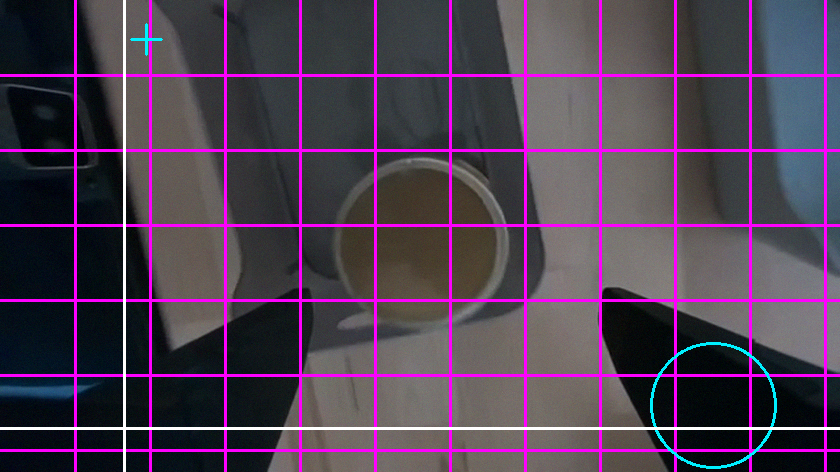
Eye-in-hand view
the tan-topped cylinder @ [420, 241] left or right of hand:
left
